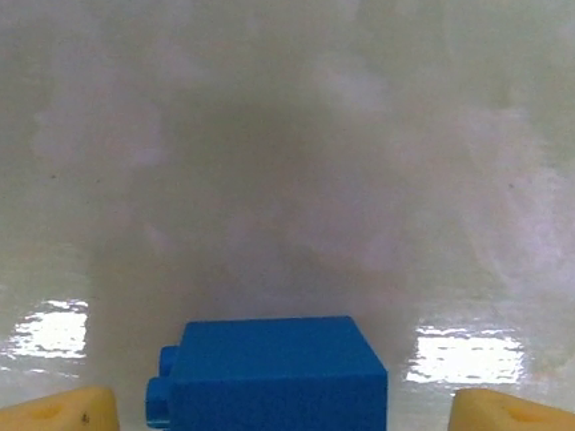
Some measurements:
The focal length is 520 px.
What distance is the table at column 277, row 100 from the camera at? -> The depth is 11.5 cm.
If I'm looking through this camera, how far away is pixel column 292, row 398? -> Looks like 9.0 cm.
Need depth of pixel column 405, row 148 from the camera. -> Pixel column 405, row 148 sits about 11.9 cm away.
